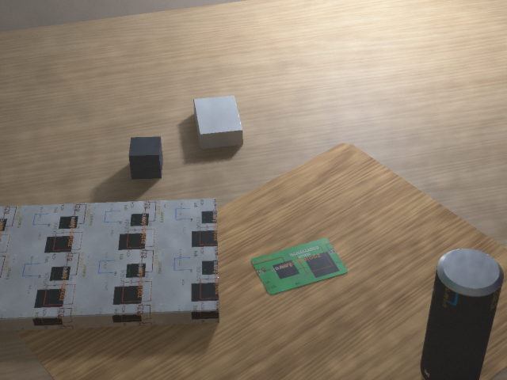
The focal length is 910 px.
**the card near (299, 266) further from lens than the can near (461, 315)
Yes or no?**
Yes

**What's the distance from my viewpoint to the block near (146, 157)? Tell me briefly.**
The distance between the lens and the block near (146, 157) is 39.9 inches.

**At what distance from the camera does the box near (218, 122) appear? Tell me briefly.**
The camera sees the box near (218, 122) at a depth of 42.4 inches.

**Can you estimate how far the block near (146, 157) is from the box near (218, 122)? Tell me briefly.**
The real-world distance between the box near (218, 122) and the block near (146, 157) is approximately 4.3 inches.

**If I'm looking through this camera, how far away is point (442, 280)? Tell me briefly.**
Point (442, 280) appears at a camera distance of 28.7 inches.

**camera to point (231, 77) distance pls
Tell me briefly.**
Point (231, 77) is at a depth of 46.7 inches.

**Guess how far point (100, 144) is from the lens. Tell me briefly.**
The camera is separated from point (100, 144) by 42.6 inches.

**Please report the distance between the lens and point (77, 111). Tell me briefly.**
Along the camera's viewing axis, point (77, 111) is 44.7 inches out.

